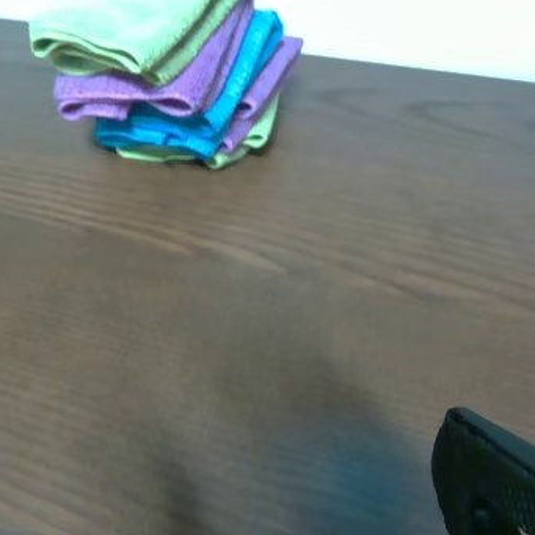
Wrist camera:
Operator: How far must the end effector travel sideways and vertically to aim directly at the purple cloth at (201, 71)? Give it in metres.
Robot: Correction is 0.004 metres right and 0.032 metres up.
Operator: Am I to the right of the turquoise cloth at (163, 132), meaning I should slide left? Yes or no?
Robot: Yes.
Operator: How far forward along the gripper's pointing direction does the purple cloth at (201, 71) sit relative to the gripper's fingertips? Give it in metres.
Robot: Roughly 0.284 metres ahead of the tips.
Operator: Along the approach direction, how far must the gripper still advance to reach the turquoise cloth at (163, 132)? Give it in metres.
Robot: Estimated 0.304 metres.
